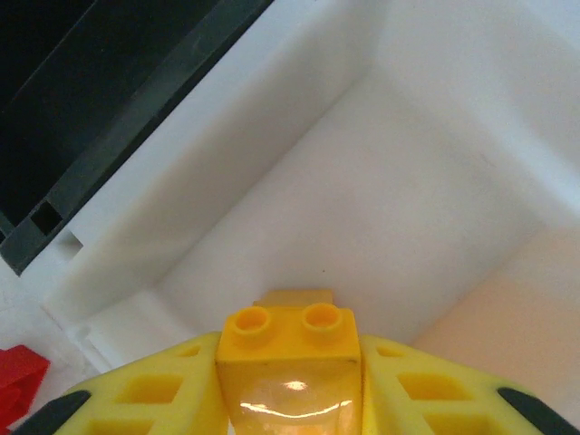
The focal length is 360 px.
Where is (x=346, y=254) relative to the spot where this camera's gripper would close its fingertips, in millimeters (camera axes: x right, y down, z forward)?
(25, -19, 65)

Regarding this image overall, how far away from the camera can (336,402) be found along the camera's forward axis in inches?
3.03

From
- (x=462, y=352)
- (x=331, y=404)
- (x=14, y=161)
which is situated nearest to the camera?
(x=331, y=404)

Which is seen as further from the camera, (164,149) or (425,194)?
(425,194)

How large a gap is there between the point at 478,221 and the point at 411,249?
0.030m

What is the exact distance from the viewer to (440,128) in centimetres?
15.2

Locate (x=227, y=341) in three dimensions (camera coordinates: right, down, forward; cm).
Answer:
(-1.3, 2.7, 7.8)

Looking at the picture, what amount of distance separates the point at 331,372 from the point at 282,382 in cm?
1.1

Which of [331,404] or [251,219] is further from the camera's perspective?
[251,219]

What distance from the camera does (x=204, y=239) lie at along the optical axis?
0.166 metres

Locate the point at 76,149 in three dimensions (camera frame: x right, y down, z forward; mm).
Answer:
(-104, -35, 176)

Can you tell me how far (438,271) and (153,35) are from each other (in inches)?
6.69

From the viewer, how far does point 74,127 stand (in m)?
0.176

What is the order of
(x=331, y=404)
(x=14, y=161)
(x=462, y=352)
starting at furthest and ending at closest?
(x=14, y=161) > (x=462, y=352) > (x=331, y=404)

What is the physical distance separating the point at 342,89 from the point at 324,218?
0.056 metres

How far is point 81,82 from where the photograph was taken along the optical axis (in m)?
0.175

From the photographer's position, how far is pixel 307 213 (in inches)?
6.27

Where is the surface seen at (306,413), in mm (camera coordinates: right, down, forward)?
(5, 43, 78)

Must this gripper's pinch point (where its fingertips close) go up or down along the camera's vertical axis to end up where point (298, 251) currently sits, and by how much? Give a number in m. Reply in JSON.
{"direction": "up", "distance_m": 0.020}

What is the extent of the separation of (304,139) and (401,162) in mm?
43

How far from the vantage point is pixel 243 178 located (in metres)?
0.146

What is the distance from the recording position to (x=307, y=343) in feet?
0.248

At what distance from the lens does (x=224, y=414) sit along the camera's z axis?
0.079m

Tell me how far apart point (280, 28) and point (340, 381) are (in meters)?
0.087

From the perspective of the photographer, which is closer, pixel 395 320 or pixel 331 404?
pixel 331 404

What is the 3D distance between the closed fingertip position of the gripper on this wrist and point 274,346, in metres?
0.019

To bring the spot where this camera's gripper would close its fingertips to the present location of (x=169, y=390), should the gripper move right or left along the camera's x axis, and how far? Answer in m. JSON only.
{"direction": "left", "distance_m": 0.025}
